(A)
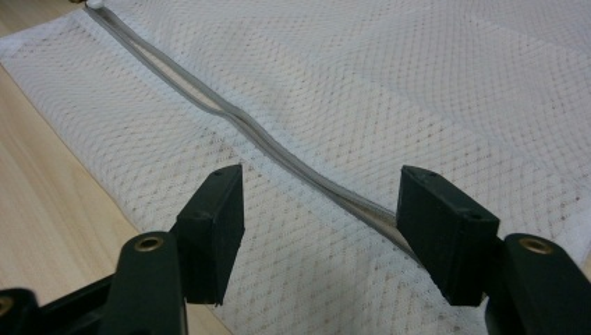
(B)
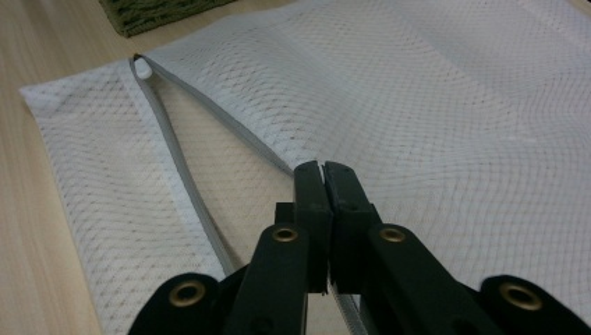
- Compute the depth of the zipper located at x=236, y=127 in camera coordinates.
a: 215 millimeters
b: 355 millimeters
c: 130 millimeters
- a: 215 millimeters
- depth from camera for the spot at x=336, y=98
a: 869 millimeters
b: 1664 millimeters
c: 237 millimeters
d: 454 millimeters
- c: 237 millimeters
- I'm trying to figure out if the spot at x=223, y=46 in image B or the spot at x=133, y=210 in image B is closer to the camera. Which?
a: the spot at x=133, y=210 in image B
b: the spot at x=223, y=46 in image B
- a: the spot at x=133, y=210 in image B
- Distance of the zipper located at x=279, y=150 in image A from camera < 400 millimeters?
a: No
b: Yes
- b: Yes
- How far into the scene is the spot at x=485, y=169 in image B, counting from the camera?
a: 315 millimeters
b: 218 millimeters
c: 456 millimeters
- b: 218 millimeters
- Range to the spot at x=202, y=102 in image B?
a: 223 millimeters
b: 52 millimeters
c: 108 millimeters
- a: 223 millimeters
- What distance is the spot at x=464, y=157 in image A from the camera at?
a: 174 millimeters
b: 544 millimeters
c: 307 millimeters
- a: 174 millimeters
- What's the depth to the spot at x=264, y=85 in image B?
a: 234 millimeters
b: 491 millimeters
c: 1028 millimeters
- a: 234 millimeters
